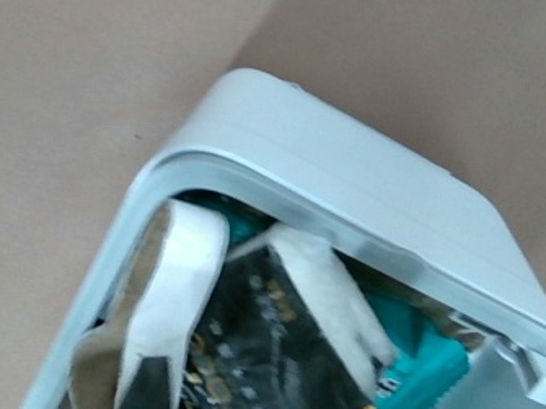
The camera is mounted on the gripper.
Point to a teal scrap, then give the depth in cm. Answer: (419, 378), 21 centimetres
At which pixel can you see the dark crumpled wrapper, and how far away, in cm? Answer: (240, 338), 18 centimetres
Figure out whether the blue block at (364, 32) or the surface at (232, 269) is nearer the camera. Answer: Not in frame.
Give a pixel on the bin, and its distance along the optical axis in cm. Answer: (321, 150), 22 centimetres
